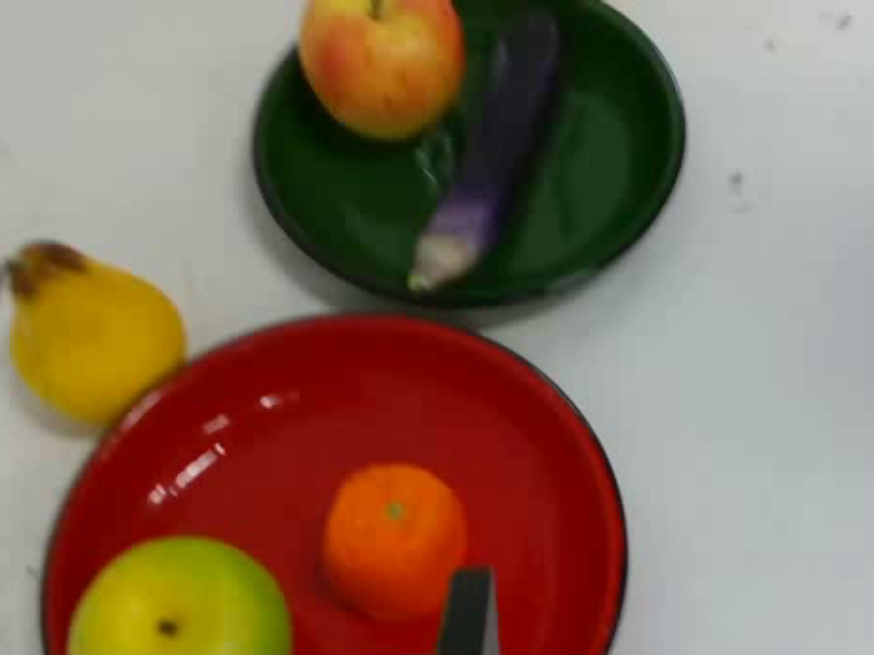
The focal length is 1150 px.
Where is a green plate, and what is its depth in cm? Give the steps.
Pixel: (353, 199)
Edge pixels: (254, 152), (682, 152)
Size in the image = 682 - 254 = 428 px
Actual size ≈ 21.7 cm
Depth = focal length × actual size / size in the image = 1150 × 21.7 / 428 = 58.3 cm
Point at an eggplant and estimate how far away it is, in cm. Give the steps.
Pixel: (464, 230)
Edge pixels: (466, 146), (528, 170)
Size in the image = √((528 - 466)² + (170 - 146)²) = 66 px
Actual size ≈ 3.4 cm
Depth = focal length × actual size / size in the image = 1150 × 3.4 / 66 = 59.2 cm
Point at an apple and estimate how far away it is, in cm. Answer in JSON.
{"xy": [180, 638], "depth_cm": 45.0}
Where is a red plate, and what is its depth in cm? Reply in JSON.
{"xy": [235, 453], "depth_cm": 54.0}
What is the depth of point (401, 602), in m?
0.491
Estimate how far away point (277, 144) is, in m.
0.601
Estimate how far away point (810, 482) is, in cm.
54.4
